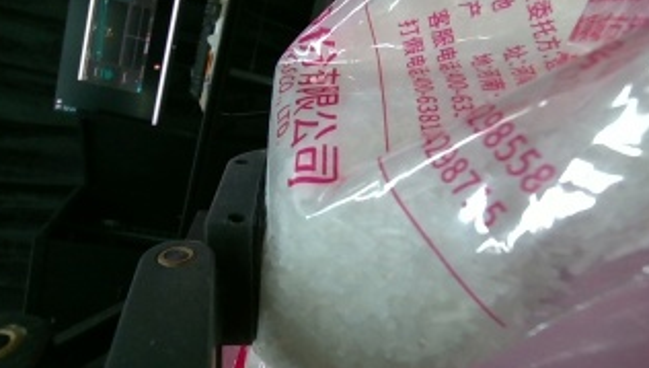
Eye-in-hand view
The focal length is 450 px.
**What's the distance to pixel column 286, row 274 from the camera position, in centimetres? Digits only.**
7.7

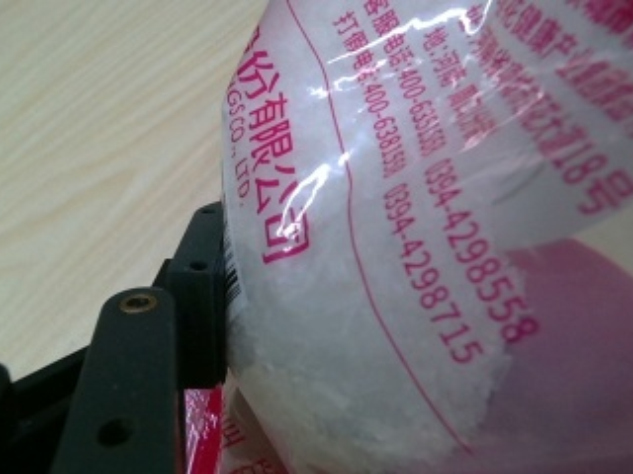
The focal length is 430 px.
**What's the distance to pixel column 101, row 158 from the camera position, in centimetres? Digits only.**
18.7

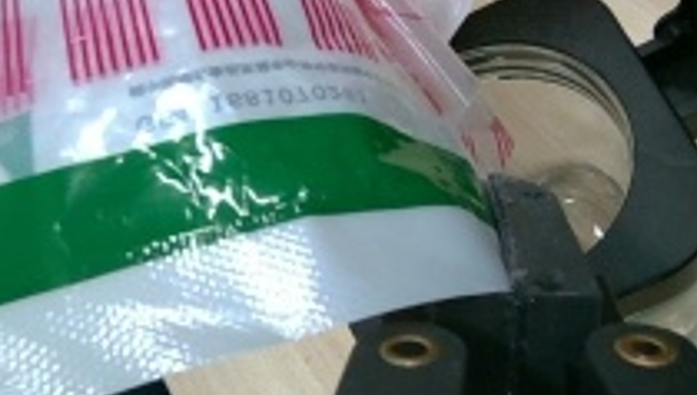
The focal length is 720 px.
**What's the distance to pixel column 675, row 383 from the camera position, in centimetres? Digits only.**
6.3

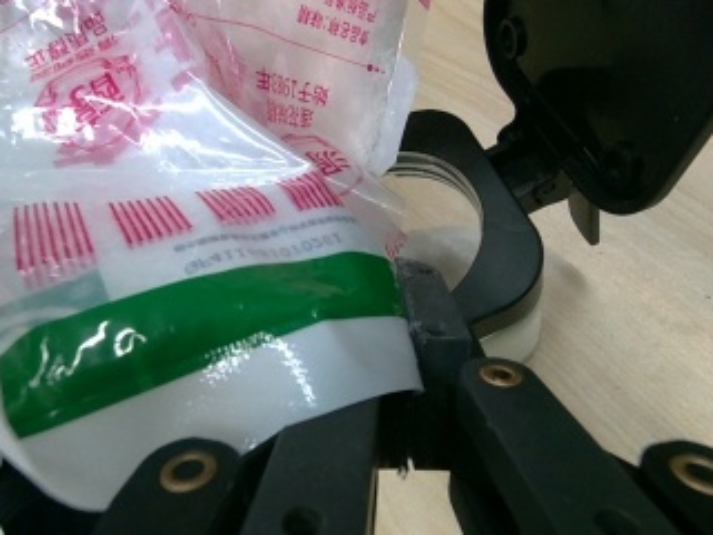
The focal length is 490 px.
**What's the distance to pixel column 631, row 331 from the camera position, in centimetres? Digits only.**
18.3

